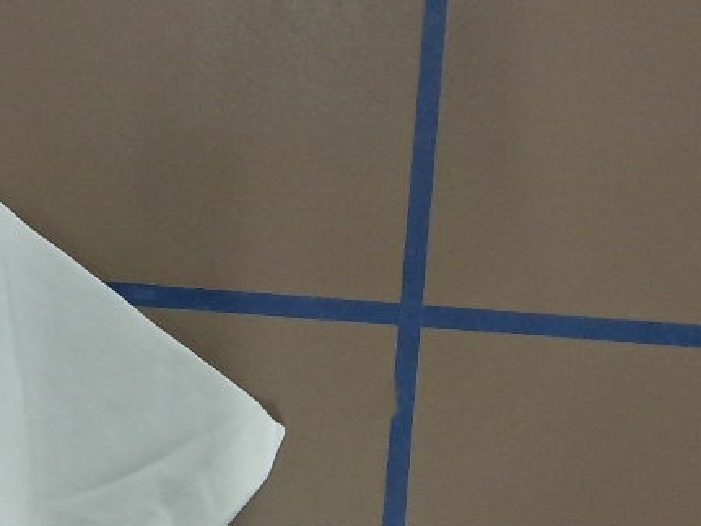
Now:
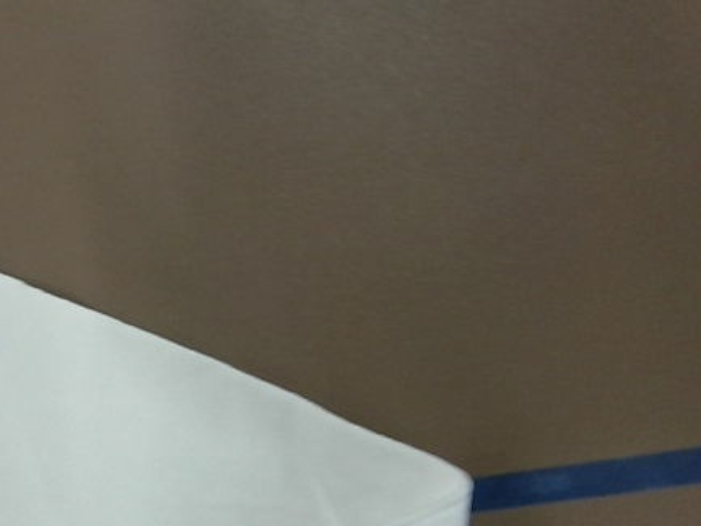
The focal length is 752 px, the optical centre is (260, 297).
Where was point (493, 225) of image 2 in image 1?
[155, 131]
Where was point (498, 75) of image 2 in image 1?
[181, 40]
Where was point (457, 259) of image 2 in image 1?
[128, 146]
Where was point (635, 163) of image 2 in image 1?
[243, 117]
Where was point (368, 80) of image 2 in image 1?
[104, 19]
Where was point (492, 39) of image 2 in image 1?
[183, 17]
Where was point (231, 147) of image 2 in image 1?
[7, 35]
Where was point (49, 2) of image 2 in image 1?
out of view
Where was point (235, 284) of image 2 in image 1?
out of view
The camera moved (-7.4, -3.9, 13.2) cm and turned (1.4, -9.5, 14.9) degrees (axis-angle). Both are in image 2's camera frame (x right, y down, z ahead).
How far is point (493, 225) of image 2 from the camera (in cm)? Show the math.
Same point in image 1: (155, 131)
Lens distortion: small
Corrected for the turn = (155, 131) rotated by (-1.4, 9.5, -14.9) degrees = (243, 168)
Parallax in x = 243 - 493 = -250 px
Pixels from centre = 243 - 260 = -17 px
Depth = (focal length * move right - pixels from centre * move ahead) / parallax = (752 * (-7.4) - (-17) * 13.2) / (-250) = (-5564.8 - (-224.4)) / (-250) = -5340.4 / (-250) = 21.4 cm
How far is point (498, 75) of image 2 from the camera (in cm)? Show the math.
Same point in image 1: (181, 40)
Lens distortion: small
Corrected for the turn = (181, 40) rotated by (-1.4, 9.5, -14.9) degrees = (245, 75)
Parallax in x = 245 - 498 = -253 px
Pixels from centre = 245 - 260 = -15 px
Depth = (focal length * move right - pixels from centre * move ahead) / parallax = (752 * (-7.4) - (-15) * 13.2) / (-253) = (-5564.8 - (-198)) / (-253) = -5366.8 / (-253) = 21.2 cm
